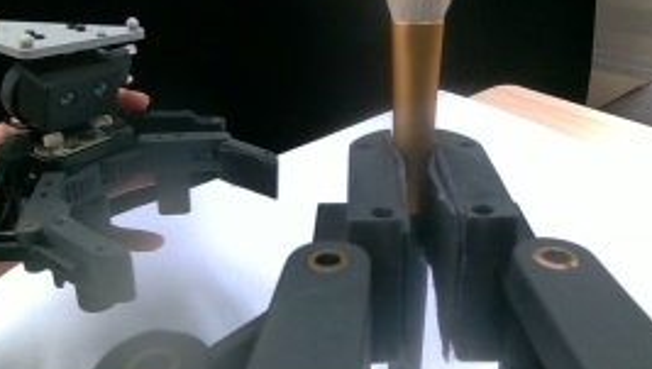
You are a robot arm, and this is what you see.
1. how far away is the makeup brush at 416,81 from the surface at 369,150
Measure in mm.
17
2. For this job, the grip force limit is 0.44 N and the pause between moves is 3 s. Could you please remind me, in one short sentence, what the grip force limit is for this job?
The grip force limit is 0.44 N.
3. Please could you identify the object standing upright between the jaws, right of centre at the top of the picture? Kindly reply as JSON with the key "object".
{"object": "brush"}
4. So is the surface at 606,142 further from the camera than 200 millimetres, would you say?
Yes.
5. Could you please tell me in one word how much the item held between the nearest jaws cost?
Unknown
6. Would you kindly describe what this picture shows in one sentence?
A dark gripper holds a brush with a gold-coloured handle upright over a white surface, while a hand holds a similar gripper device on the left.
